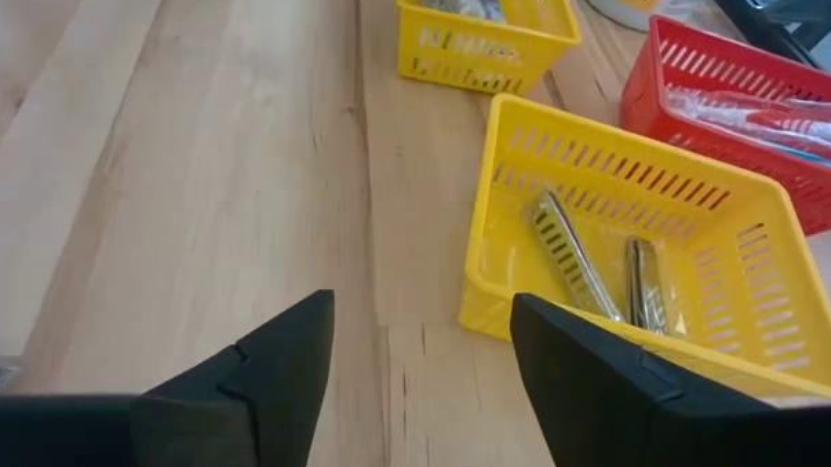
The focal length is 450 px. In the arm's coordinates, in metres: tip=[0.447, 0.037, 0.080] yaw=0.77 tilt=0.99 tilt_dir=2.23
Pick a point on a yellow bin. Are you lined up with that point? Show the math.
Yellow bin: at (644, 189)
Going straight down, the gripper lands at: (378, 405)
Error right in the picture ≈ 0.136 m
Error up in the picture ≈ 0.107 m
Picture right, in the arm's axes = (cos(yaw), sin(yaw)) = (cos(0.77), sin(0.77)) = (0.718, 0.696)
Picture up, in the arm's axes = (-sin(yaw), cos(yaw)) = (-0.696, 0.718)
Move = error right × picture right + error up × picture up = 0.136 × (0.718, 0.696) + 0.107 × (-0.696, 0.718) = (0.023, 0.171) m
Target = tip + move = (0.447, 0.037) + (0.023, 0.171) = (0.470, 0.208) m
Distance to move = √(0.023² + 0.171²) = 0.173 m
Lined up (within 0.02 m)? 0.173 ≥ 0.02, so no
